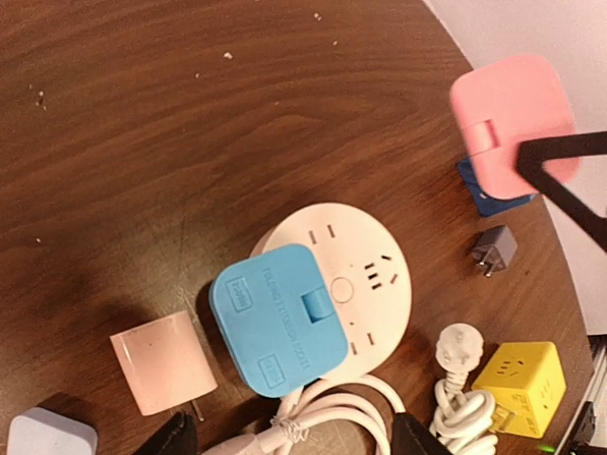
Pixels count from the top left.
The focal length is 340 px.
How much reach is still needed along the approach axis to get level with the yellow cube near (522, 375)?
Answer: 9.6 centimeters
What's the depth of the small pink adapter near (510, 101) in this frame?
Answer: 12.8 centimeters
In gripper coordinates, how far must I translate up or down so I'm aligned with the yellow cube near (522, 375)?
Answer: 9.0 centimeters down
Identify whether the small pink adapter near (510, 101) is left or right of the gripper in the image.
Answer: Right
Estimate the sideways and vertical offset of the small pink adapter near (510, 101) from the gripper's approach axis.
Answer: 10.3 centimeters to the right / 9.9 centimeters up
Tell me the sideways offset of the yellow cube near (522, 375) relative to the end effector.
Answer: 18.1 centimeters to the right
